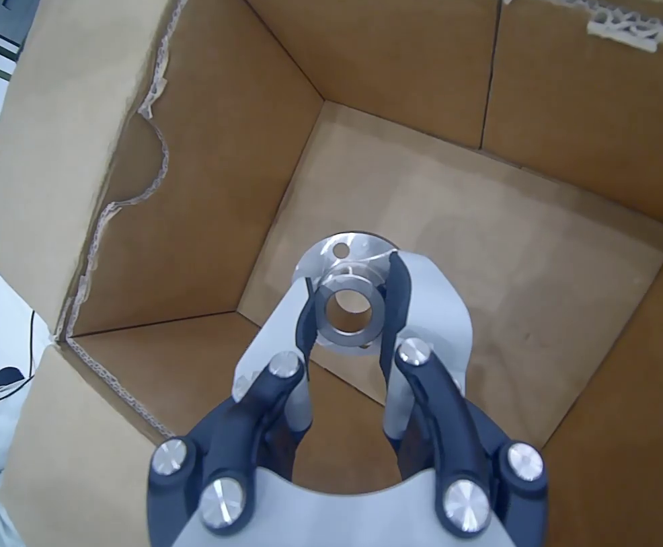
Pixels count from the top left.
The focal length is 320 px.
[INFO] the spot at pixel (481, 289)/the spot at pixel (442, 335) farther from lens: The spot at pixel (481, 289).
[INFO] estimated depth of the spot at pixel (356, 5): 14.1 cm.
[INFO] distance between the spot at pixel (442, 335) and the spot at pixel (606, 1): 11.5 cm.
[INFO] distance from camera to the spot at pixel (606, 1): 8.4 cm.
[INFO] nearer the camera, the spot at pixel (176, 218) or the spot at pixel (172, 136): The spot at pixel (172, 136).
